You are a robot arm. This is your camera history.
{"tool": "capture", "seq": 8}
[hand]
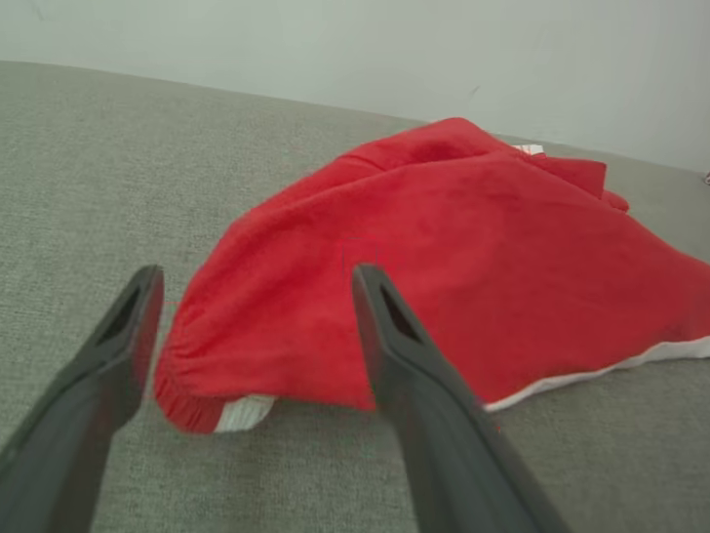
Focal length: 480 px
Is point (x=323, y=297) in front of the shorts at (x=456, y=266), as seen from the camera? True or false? True.
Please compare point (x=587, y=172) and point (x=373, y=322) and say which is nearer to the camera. Point (x=373, y=322).
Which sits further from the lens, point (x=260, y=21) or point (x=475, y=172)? Point (x=260, y=21).
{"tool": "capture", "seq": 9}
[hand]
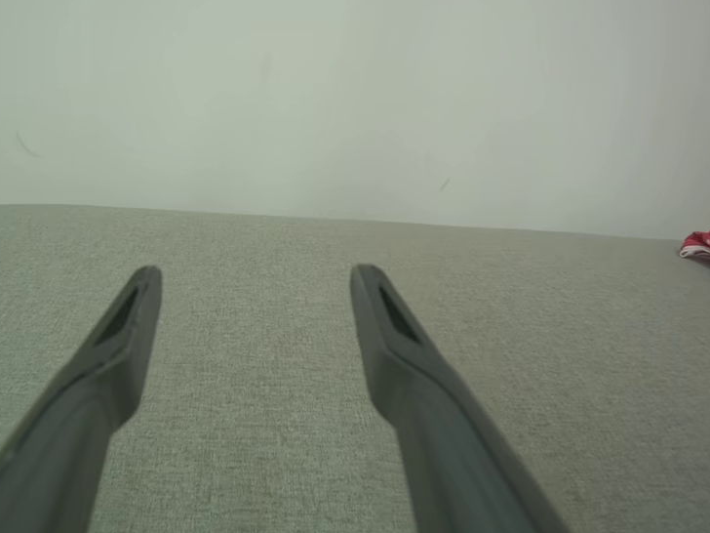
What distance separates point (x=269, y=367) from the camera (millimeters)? About 262mm.
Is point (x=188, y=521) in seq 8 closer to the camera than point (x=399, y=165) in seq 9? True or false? True.
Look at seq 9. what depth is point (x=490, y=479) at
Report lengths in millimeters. About 66mm.
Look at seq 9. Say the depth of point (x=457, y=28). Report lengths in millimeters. About 560mm.
